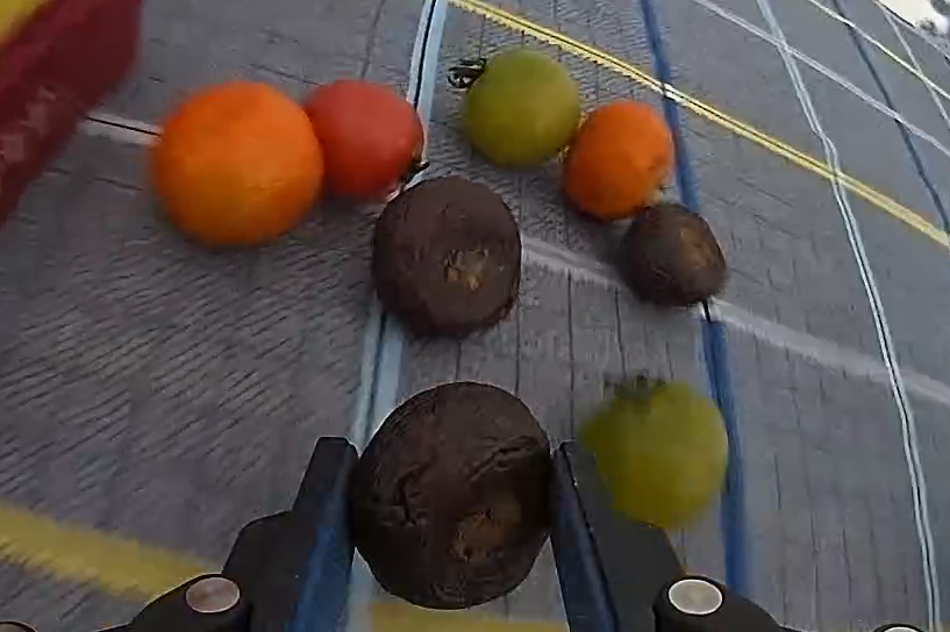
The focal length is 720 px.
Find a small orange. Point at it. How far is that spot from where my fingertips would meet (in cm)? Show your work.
Where the fingertips would meet: pixel (447, 460), depth ~ 13.1 cm
Small orange: pixel (616, 160), depth ~ 19.5 cm
Ahead = object depth - fingertip depth = 19.5 - 13.1 = 6.4 cm
Right of the fingertips ~ 4.7 cm
Down from the fingertips ~ -6.7 cm
Total distance = sqrt(ahead**2 + right**2 + down**2) = sqrt(6.4**2 + 4.7**2 + (-6.7)**2) = 10.4 cm
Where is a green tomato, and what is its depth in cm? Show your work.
Position in the image: (521, 107)
Edges: (457, 128), (577, 88)
Size in pixels = sqrt((577 - 457)**2 + (128 - 88)**2) = 126 px
Physical size ~ 3.7 cm
Distance from the camera = focal length * physical size / size in pixels = 720 * 3.7 / 126 = 21.1 cm
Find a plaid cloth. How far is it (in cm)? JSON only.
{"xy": [99, 325], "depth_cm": 14.6}
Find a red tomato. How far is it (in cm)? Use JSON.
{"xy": [365, 137], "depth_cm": 16.8}
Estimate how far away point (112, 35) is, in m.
0.164
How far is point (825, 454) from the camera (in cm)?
20.6
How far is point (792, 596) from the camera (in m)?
0.172
